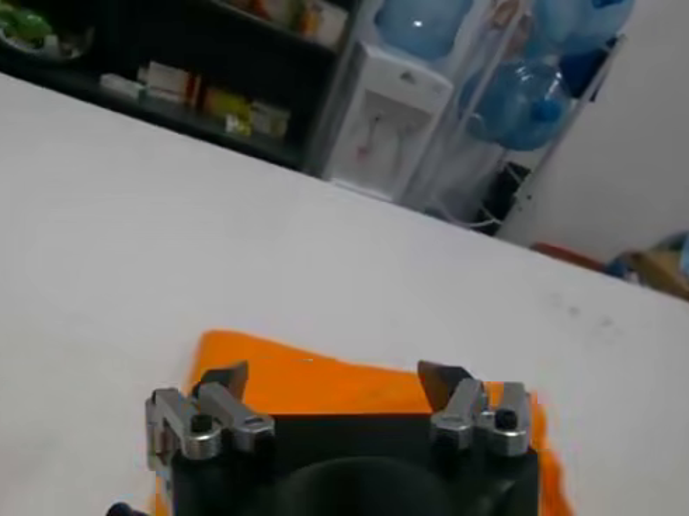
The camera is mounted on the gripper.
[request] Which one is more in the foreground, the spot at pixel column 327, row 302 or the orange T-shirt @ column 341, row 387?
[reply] The orange T-shirt @ column 341, row 387.
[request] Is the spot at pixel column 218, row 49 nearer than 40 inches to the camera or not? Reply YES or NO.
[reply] NO
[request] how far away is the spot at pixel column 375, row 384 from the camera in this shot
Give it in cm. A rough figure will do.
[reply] The spot at pixel column 375, row 384 sits about 36 centimetres away.
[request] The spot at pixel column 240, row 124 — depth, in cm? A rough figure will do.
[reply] 159 centimetres.
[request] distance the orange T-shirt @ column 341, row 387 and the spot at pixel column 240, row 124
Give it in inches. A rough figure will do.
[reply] They're about 56 inches apart.
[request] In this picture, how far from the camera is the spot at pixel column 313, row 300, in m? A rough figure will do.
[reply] The spot at pixel column 313, row 300 sits about 0.43 metres away.
